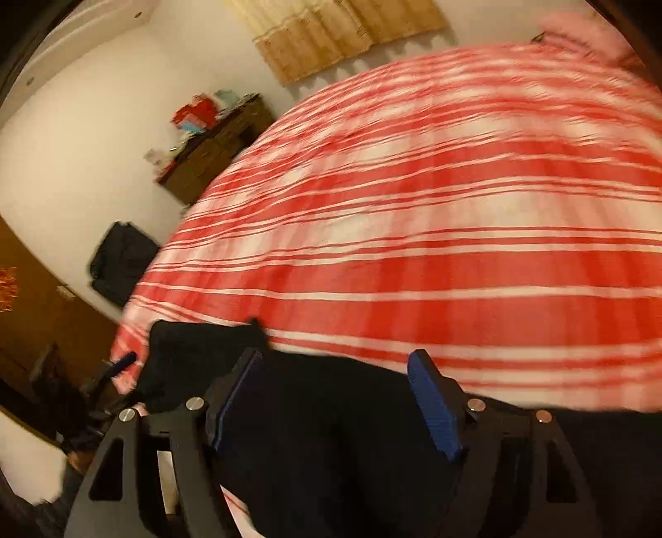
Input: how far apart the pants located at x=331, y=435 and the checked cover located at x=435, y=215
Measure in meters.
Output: approximately 0.197 m
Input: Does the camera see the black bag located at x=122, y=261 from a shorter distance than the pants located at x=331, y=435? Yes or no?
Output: no
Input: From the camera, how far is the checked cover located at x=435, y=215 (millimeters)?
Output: approximately 213 mm
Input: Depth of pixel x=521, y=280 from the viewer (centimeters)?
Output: approximately 13.7 cm
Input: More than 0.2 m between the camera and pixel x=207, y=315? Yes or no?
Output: yes
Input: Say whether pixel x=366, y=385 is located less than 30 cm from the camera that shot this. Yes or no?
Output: yes
